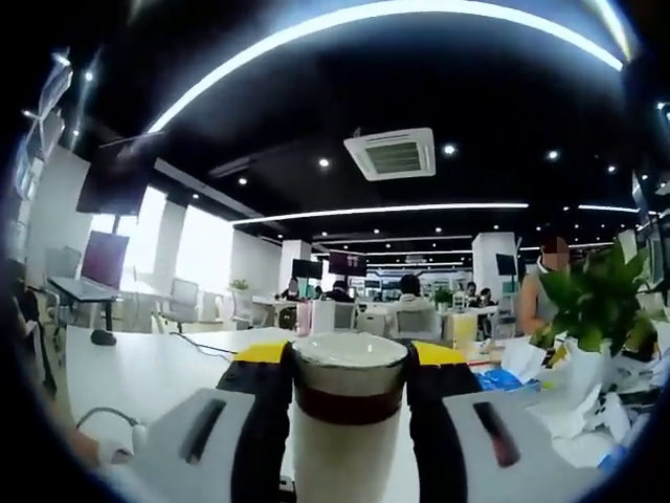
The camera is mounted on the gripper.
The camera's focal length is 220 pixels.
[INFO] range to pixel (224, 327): 3.6 meters.
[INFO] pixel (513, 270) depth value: 3.3 meters.
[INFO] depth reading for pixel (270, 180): 3.8 meters.
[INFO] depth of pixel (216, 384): 0.4 meters.
